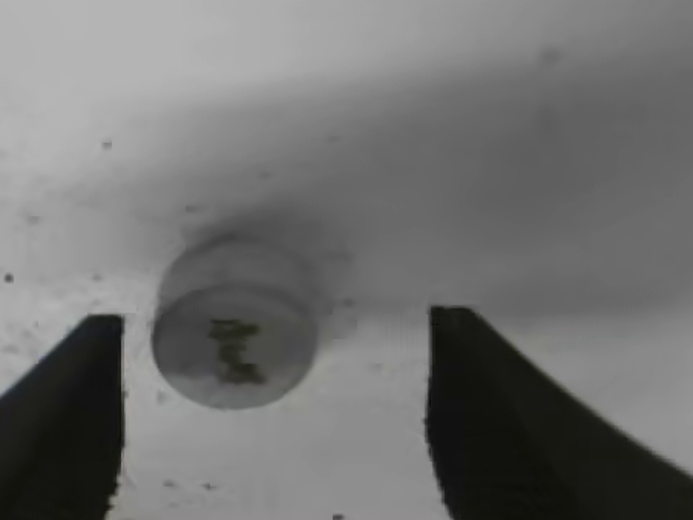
[INFO] distance, fingertips to the cap located at [235, 339]: 0.009 meters
